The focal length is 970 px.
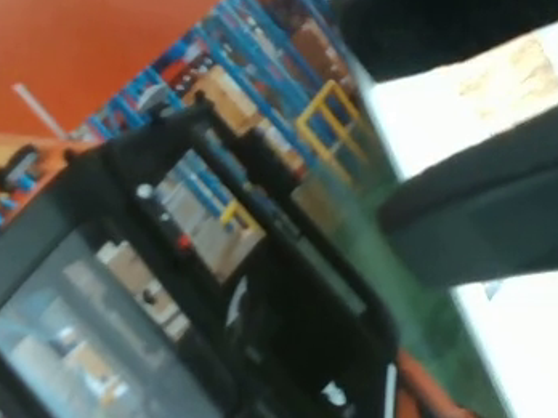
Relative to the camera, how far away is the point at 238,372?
0.703 feet

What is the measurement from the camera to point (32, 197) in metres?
0.199

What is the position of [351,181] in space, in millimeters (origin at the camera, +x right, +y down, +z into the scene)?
(18, -7, 243)

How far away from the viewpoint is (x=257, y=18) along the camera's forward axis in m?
0.239

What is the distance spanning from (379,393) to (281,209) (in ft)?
0.165

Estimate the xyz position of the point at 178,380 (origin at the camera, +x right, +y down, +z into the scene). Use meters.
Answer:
(-0.022, 0.037, 0.206)

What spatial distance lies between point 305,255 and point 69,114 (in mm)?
64

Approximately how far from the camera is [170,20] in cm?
22.6

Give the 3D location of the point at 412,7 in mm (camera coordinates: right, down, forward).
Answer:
(24, -36, 175)

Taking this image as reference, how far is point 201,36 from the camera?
22.9 centimetres

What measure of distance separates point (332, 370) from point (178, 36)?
0.281 feet

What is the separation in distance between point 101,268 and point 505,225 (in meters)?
0.092

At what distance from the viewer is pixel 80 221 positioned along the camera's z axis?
0.203m

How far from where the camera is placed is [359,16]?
0.578ft

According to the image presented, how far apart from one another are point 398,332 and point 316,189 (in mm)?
41

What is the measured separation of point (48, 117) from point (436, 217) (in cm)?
9.5

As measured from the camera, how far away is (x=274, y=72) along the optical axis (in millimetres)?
238

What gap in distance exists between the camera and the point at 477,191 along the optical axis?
14.2 centimetres
